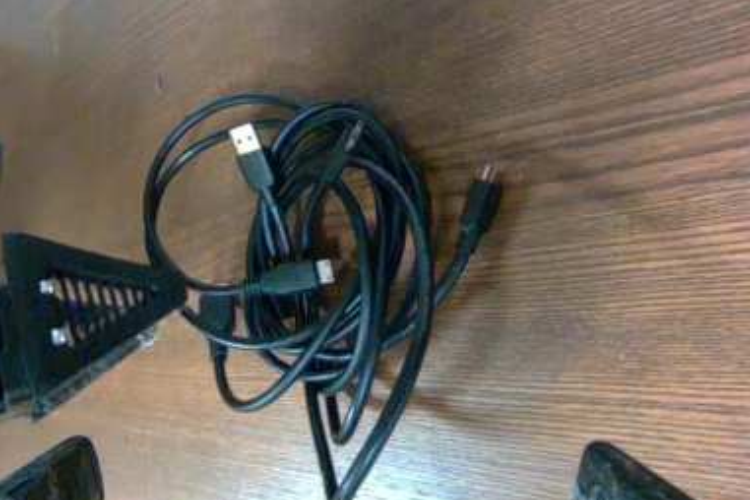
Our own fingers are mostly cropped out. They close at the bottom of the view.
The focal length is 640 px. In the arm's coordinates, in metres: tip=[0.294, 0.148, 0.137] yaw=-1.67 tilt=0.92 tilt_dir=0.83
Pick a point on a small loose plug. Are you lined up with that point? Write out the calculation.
Small loose plug: at (485, 195)
Going straight down, the gripper lands at: (688, 388)
Gap right in the image ≈ -0.068 m
Gap up in the image ≈ 0.067 m
Image right, in the arm's axes = (cos(yaw), sin(yaw)) = (cos(-1.67), sin(-1.67)) = (-0.099, -0.995)
Image up, in the arm's axes = (-sin(yaw), cos(yaw)) = (0.995, -0.099)
Move = gap right * image right + gap up * image up = -0.068 * (-0.099, -0.995) + 0.067 * (0.995, -0.099) = (0.073, 0.061) m
New position = tip + move = (0.294, 0.148) + (0.073, 0.061) = (0.367, 0.209) m
Distance to move = sqrt(0.073^2 + 0.061^2) = 0.095 m
Lined up (within 0.02 m)? 0.095 >= 0.02, so no
